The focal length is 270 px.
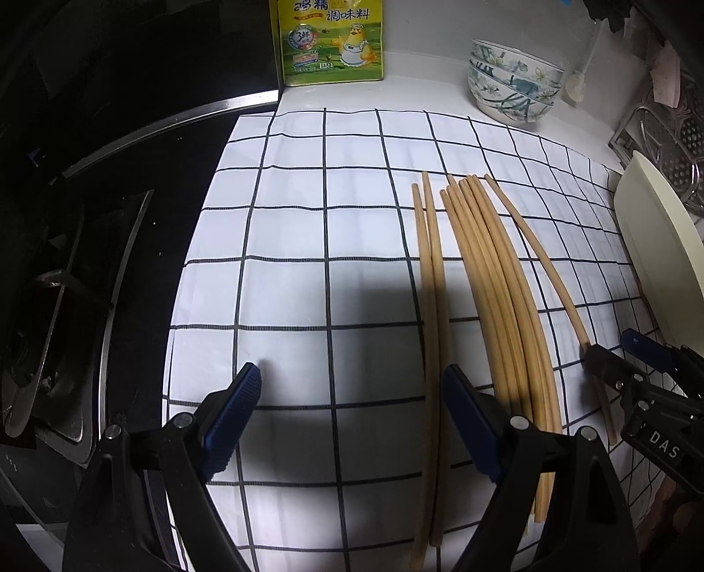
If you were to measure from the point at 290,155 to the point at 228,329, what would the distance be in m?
0.137

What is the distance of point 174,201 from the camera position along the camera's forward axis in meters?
0.176

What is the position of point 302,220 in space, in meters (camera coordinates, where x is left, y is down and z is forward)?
(0.030, -0.045, 0.159)

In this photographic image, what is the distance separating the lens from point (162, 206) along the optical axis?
0.573 feet

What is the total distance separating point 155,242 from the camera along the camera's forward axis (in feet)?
0.525

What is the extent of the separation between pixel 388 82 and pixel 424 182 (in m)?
0.217

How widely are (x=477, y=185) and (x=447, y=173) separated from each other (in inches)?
1.01

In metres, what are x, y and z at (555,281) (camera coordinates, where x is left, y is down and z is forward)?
(-0.149, -0.009, 0.155)

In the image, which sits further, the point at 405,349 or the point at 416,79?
the point at 416,79

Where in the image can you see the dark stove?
(79, 282)

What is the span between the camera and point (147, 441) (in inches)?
2.18

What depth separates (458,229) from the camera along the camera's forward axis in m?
0.165

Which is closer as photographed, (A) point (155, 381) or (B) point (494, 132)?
(A) point (155, 381)

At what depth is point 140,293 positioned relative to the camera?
143mm

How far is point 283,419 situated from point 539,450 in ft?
0.351

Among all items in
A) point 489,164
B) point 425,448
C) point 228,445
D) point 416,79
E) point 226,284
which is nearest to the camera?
point 228,445

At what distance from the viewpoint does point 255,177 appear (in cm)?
17.0

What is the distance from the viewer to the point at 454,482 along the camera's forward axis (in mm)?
105
